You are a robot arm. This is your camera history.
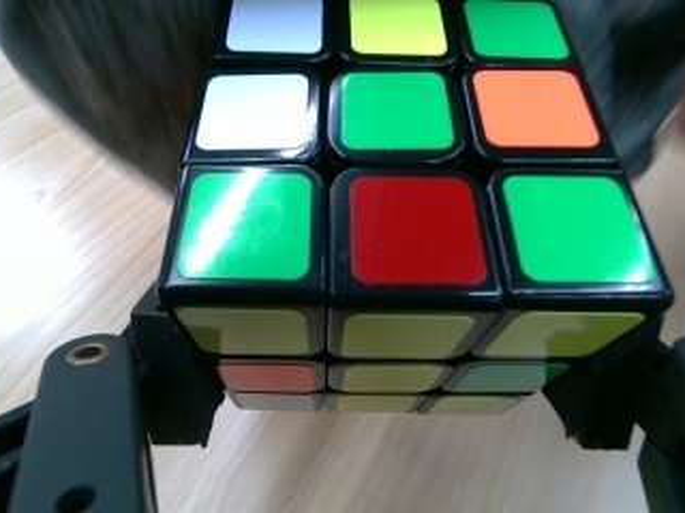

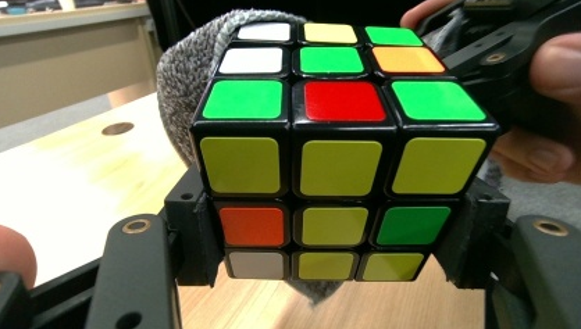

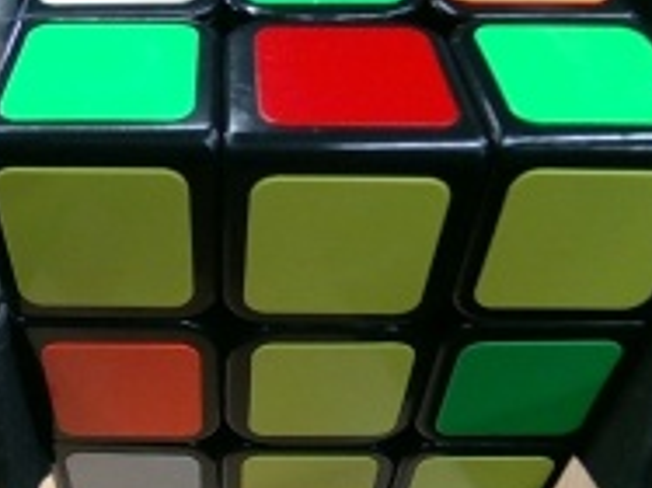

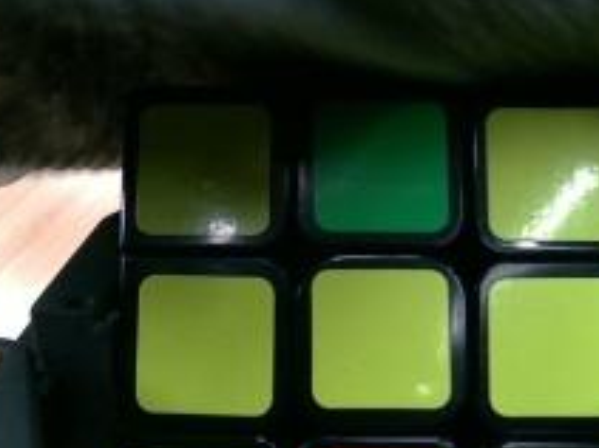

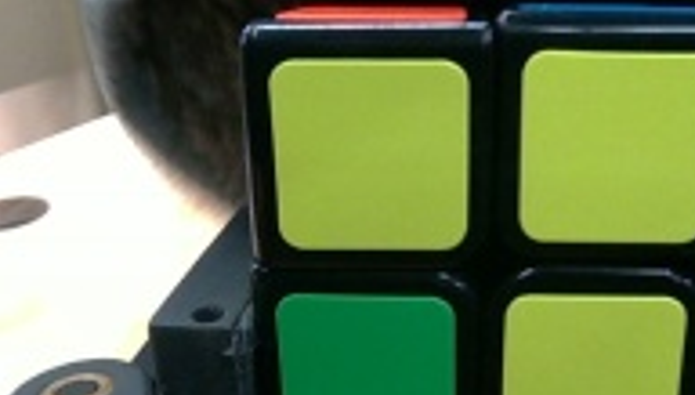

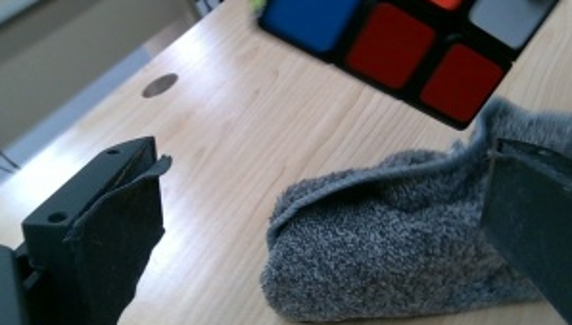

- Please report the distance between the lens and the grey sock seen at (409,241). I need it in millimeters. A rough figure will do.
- 168 millimetres
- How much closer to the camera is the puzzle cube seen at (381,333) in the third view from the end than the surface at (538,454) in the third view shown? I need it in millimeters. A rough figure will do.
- 20 millimetres
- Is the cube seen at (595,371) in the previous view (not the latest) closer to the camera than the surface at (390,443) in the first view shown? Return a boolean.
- true
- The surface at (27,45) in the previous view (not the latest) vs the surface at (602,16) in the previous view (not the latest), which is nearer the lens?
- the surface at (602,16) in the previous view (not the latest)
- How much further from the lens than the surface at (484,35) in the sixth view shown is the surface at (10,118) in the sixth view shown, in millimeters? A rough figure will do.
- 1269 millimetres
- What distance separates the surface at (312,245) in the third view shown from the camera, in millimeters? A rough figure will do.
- 70 millimetres
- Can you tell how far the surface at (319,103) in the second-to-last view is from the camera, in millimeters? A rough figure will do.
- 71 millimetres
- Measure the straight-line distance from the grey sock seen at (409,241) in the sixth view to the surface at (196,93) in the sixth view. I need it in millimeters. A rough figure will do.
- 336 millimetres
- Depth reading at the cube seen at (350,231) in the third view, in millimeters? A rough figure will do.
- 69 millimetres
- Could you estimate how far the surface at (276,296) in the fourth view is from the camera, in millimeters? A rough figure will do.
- 75 millimetres
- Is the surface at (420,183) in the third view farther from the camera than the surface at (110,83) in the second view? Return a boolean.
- false
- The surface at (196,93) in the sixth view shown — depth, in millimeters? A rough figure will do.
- 451 millimetres
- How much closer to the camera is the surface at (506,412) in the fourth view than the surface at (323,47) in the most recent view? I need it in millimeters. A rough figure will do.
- 39 millimetres
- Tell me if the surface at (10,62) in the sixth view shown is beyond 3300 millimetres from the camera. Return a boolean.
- false
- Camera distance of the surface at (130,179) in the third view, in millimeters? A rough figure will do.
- 63 millimetres
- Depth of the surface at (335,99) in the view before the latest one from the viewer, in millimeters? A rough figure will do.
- 71 millimetres
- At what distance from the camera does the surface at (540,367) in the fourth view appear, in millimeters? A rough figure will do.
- 73 millimetres
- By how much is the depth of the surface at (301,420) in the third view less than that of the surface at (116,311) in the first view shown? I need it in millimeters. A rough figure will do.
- 130 millimetres
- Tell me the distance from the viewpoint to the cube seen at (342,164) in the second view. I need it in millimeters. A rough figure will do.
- 67 millimetres
